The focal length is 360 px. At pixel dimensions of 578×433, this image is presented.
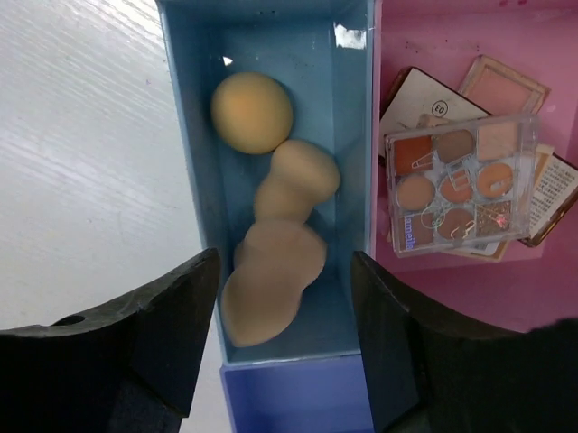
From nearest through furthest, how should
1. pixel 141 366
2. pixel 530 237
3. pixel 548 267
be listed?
pixel 141 366 → pixel 530 237 → pixel 548 267

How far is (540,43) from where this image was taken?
194 millimetres

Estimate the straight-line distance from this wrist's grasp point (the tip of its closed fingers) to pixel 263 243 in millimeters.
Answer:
25

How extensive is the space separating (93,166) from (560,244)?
0.977 feet

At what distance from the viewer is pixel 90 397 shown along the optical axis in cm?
6.2

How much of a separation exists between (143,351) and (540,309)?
0.730ft

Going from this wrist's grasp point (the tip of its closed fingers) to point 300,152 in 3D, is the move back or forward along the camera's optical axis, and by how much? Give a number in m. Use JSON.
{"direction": "forward", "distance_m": 0.031}

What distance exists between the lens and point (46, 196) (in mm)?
210

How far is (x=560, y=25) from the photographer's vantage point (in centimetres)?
19.1

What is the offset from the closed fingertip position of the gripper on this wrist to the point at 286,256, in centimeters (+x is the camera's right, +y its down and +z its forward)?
(0.1, 0.1, 2.0)

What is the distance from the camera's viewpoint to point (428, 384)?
64 millimetres

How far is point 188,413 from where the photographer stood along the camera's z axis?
0.373ft

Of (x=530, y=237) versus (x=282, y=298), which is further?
(x=530, y=237)

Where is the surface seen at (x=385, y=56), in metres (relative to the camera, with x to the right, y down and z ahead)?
(0.048, -0.085, 0.190)

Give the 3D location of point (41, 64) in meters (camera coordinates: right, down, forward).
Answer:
(-0.133, -0.078, 0.183)

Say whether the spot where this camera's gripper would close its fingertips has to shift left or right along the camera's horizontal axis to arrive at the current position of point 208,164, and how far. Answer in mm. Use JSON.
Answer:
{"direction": "left", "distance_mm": 37}

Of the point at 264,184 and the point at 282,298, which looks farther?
the point at 264,184

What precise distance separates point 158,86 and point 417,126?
140 mm

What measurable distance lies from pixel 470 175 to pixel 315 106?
0.089 meters

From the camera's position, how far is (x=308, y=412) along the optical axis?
0.974ft

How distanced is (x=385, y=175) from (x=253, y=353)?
116mm

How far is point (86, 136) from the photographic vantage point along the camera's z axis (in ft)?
0.651

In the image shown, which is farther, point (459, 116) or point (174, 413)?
point (459, 116)

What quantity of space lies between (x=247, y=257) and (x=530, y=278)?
18.9 centimetres

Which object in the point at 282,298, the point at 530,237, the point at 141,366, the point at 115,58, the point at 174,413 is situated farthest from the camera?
the point at 530,237

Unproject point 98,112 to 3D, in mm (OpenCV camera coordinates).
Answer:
(-109, -56, 194)

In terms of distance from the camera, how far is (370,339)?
0.112 metres
